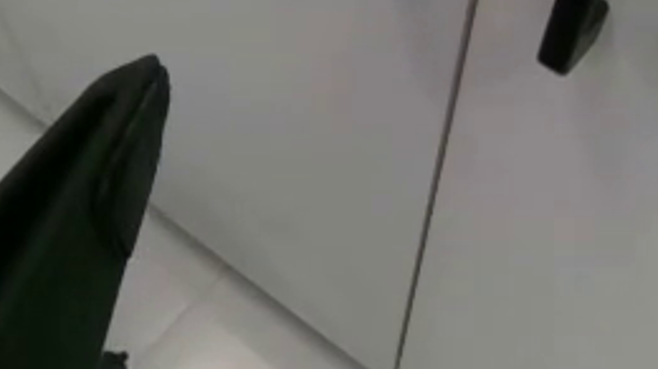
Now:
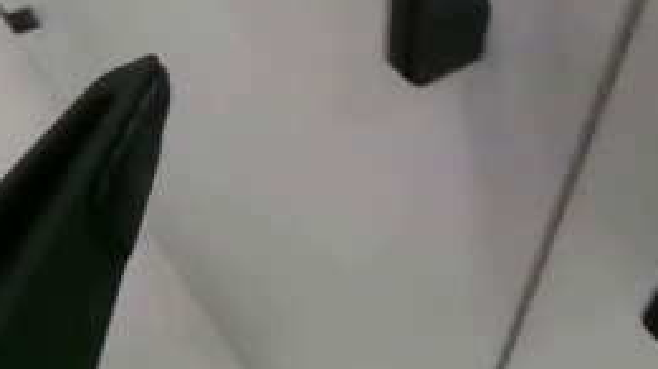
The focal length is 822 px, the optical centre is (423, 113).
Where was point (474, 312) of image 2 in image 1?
[415, 118]
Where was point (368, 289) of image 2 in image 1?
[321, 135]
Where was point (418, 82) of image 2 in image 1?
out of view
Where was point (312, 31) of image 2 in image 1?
out of view
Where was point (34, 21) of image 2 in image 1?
out of view
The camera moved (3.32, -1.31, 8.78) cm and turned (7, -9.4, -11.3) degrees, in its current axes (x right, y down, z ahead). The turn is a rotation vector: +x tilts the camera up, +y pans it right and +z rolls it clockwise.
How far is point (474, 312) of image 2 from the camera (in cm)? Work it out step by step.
In image 1: (415, 118)
Lens distortion: small
Corrected for the turn = (415, 118) rotated by (-7, 9.4, 11.3) degrees = (540, 231)
Disparity in y = 231 - 312 = -81 px
Pixels from centre = 231 - 113 = 118 px
Depth = (focal length · move down - pixels from centre · move ahead) / disparity = (822 · (-1.31) - 118 · 8.78) / (-81) = (-1076.82 - 1036.04) / (-81) = -2112.86 / (-81) = 26.1 cm
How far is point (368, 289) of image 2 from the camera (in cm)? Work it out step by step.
In image 1: (321, 135)
Lens distortion: small
Corrected for the turn = (321, 135) rotated by (-7, 9.4, 11.3) degrees = (443, 228)
Disparity in x = 443 - 368 = 75 px
Pixels from centre = 443 - 423 = 20 px
Depth = (focal length · move right - pixels from centre · move ahead) / disparity = (822 · 3.32 - 20 · 8.78) / 75 = (2729.04 - 175.6) / 75 = 2553.44 / 75 = 34.0 cm
